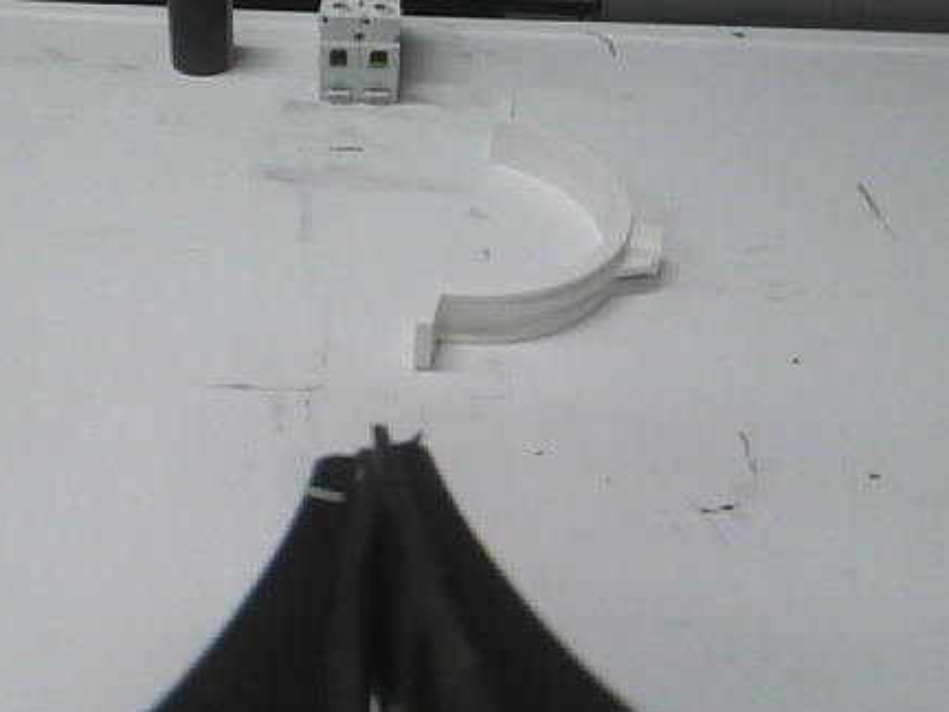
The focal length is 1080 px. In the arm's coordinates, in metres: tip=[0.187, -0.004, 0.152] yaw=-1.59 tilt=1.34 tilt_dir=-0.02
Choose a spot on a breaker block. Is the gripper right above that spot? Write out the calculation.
Breaker block: pixel (361, 9)
Where the gripper would land: below the image
Error right in the image ≈ -0.002 m
Error up in the image ≈ 0.362 m
Image right, in the arm's axes = (cos(yaw), sin(yaw)) = (cos(-1.59), sin(-1.59)) = (-0.019, -1.000)
Image up, in the arm's axes = (-sin(yaw), cos(yaw)) = (1.000, -0.019)
Move = error right · image right + error up · image up = -0.002 · (-0.019, -1.000) + 0.362 · (1.000, -0.019) = (0.362, -0.005) m
New position = tip + move = (0.187, -0.004) + (0.362, -0.005) = (0.549, -0.009) m
Length of the move = √(0.362² + (-0.005)²) = 0.362 m
Lined up (within 0.02 m)? 0.362 ≥ 0.02, so no
